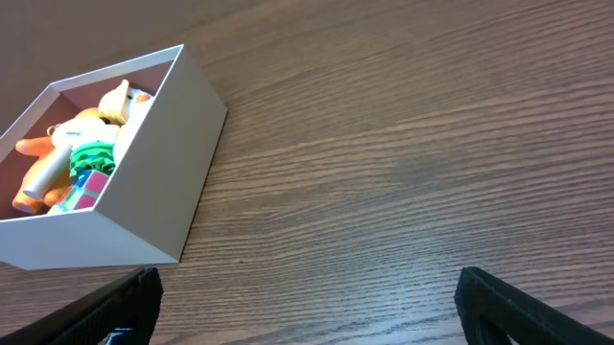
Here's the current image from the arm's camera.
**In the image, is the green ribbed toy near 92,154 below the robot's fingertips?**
No.

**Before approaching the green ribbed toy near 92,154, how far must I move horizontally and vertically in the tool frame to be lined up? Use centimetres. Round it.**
20 centimetres to the left, 4 centimetres down.

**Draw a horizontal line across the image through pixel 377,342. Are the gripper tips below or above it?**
Above.

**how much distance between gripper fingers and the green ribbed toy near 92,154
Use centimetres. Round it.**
~28 centimetres.

